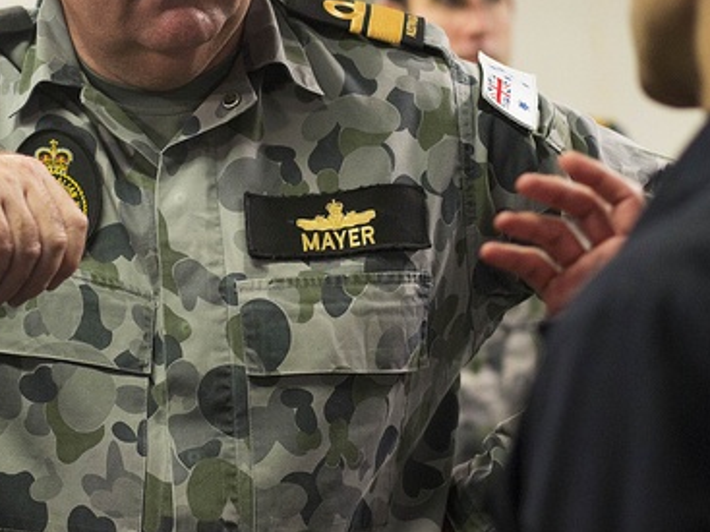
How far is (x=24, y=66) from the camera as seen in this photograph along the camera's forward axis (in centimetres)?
153

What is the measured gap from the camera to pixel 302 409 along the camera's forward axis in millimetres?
1440

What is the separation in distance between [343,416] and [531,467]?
2.37 feet

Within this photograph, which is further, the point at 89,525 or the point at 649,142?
the point at 649,142

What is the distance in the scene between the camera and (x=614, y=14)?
4.59 metres

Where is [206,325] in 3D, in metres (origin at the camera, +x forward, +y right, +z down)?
(1.45, -0.12, 0.05)

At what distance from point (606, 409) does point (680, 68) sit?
0.21 metres

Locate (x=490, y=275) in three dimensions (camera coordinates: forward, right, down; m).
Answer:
(1.55, 0.12, 0.01)

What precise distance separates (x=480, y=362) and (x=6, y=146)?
135 cm

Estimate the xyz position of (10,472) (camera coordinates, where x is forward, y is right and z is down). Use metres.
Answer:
(1.40, -0.28, 0.17)

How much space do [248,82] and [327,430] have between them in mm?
312

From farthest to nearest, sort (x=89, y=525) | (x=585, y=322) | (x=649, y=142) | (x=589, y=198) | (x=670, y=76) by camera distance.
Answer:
1. (x=649, y=142)
2. (x=89, y=525)
3. (x=589, y=198)
4. (x=670, y=76)
5. (x=585, y=322)

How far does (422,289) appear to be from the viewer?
1.49 meters

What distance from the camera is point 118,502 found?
1.40 m

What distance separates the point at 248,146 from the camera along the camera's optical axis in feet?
4.94

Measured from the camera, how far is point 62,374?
1.42 m

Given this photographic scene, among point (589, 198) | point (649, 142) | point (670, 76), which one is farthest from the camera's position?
point (649, 142)

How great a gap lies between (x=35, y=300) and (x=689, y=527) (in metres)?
0.87

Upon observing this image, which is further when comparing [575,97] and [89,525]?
[575,97]

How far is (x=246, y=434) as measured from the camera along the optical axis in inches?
56.2

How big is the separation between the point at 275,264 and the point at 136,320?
0.13 m

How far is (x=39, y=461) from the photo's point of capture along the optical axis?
4.61 ft

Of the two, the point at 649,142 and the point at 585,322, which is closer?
the point at 585,322
